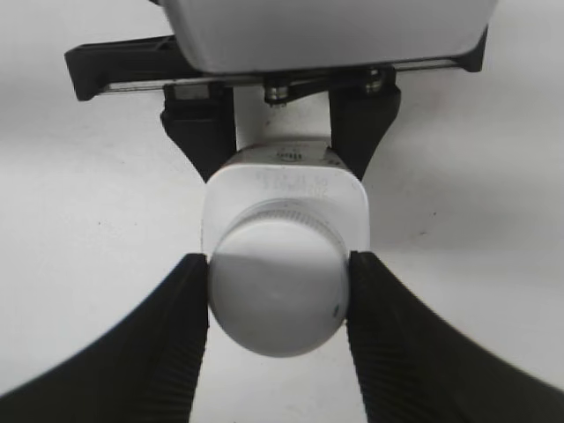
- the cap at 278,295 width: 3.6 centimetres.
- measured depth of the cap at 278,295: 11.2 centimetres.
